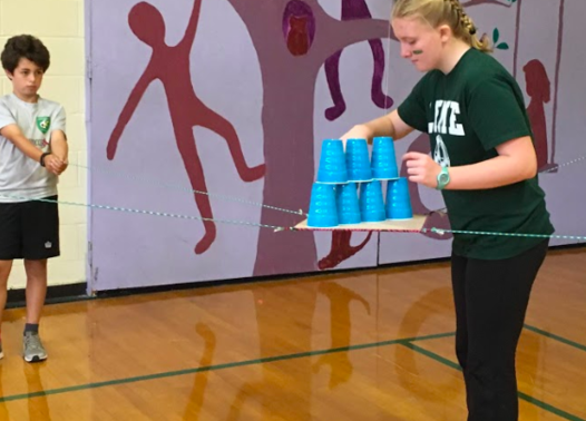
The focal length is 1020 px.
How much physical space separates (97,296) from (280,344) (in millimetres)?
1224

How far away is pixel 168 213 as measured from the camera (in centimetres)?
524

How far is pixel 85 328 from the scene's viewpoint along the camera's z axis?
15.3 ft

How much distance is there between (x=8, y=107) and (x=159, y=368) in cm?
119

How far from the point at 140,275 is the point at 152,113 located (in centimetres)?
83

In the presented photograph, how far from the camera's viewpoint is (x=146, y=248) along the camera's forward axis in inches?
206

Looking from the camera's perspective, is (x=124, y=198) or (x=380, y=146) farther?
(x=124, y=198)

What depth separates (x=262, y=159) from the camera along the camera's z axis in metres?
5.44

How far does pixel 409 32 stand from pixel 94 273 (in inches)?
117

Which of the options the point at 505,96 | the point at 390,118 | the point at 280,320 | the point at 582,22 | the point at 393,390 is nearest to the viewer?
the point at 505,96

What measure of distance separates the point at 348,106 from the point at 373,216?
8.30 ft

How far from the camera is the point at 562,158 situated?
21.1 ft

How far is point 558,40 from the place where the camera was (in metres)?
6.28

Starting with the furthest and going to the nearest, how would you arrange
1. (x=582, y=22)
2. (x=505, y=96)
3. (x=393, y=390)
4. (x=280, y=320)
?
(x=582, y=22), (x=280, y=320), (x=393, y=390), (x=505, y=96)

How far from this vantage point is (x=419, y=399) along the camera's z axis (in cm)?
374

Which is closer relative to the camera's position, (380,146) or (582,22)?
(380,146)

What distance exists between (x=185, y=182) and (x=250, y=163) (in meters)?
0.37

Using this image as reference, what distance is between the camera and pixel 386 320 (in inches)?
189

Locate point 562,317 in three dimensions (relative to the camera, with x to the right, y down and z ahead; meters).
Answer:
(1.29, 0.52, 4.83)

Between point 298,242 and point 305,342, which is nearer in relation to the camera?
point 305,342

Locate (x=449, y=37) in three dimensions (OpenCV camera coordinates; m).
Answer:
(0.40, -0.44, 2.60)

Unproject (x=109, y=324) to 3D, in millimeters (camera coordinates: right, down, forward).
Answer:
(-834, 520, 4702)

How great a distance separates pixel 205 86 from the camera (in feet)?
17.2
